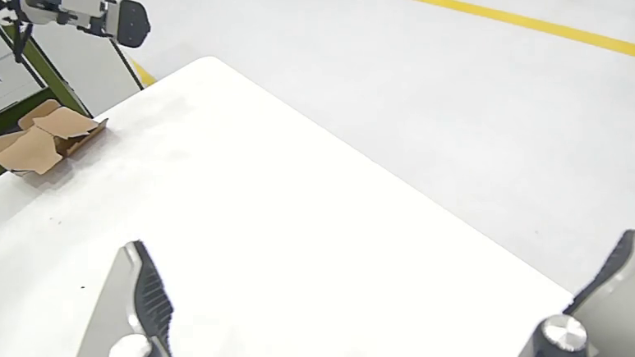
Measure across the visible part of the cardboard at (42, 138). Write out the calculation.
Physical size ≈ 13.5 cm
Edge pixels: (2, 166), (79, 113)
Size in the image = √((79 − 2)² + (166 − 113)²) = 93 px
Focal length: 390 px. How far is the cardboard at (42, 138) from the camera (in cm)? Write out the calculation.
Distance = focal length × physical size ÷ size in the image = 390 × 13.5 ÷ 93 = 56.6 cm
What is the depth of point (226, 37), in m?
2.20
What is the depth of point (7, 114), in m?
0.99
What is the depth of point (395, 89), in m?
1.63
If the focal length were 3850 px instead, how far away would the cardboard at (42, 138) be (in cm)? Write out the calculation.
Distance = focal length × physical size ÷ size in the image = 3850 × 13.5 ÷ 93 = 558.9 cm
